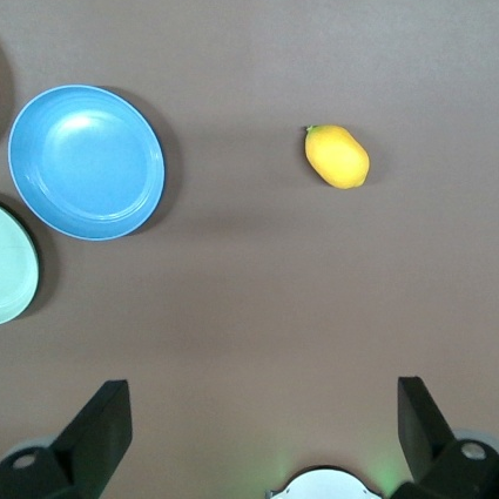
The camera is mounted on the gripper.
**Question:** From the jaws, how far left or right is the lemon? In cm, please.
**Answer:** 6.1 centimeters to the right.

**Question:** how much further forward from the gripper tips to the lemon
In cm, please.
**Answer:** About 38.2 centimeters.

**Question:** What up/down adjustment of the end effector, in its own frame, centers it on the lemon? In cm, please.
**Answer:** 9.1 centimeters up.

